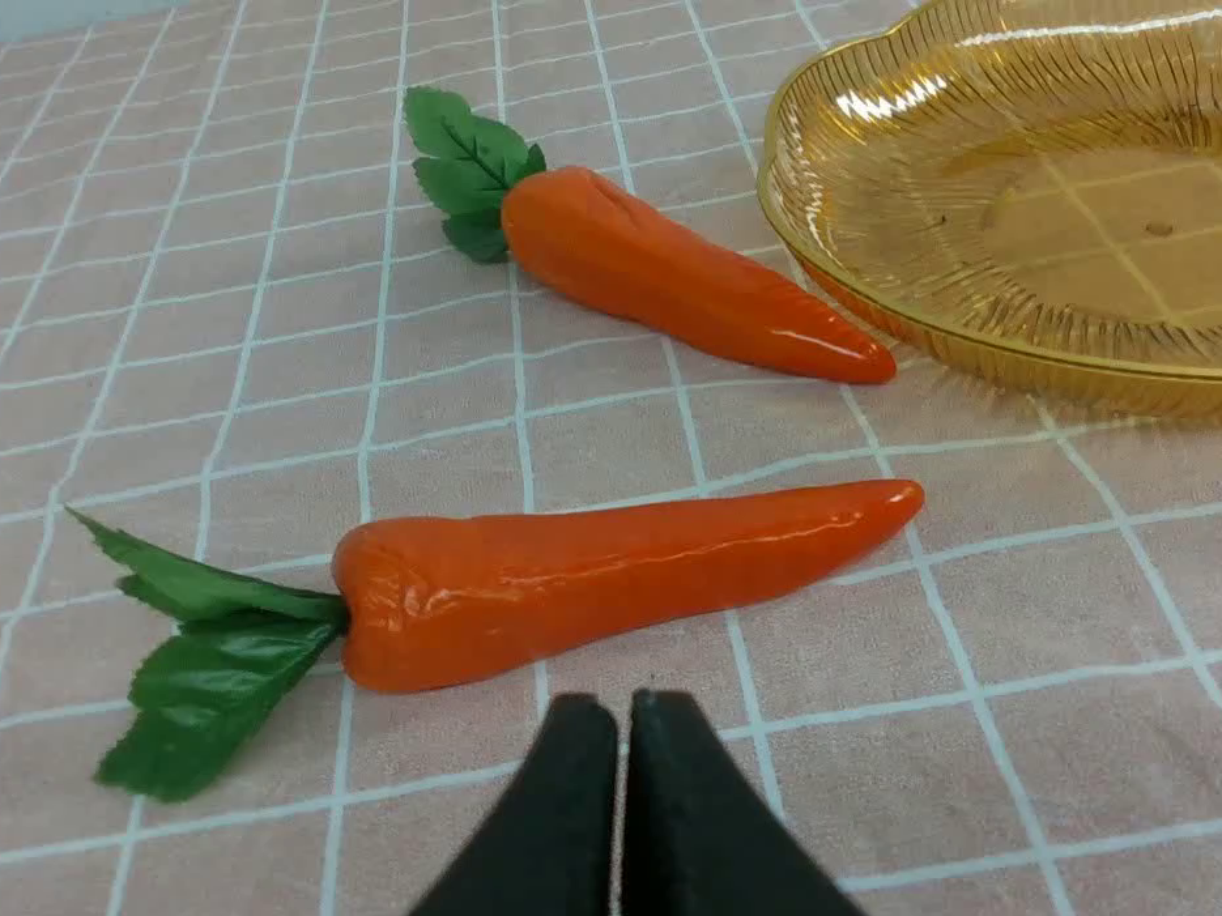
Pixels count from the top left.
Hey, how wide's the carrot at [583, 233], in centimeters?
About 3.4 centimeters.

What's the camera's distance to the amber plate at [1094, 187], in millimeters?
About 398 millimeters.

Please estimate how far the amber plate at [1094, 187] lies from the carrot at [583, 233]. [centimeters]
About 17.6 centimeters.

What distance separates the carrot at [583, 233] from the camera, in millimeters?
About 364 millimeters.

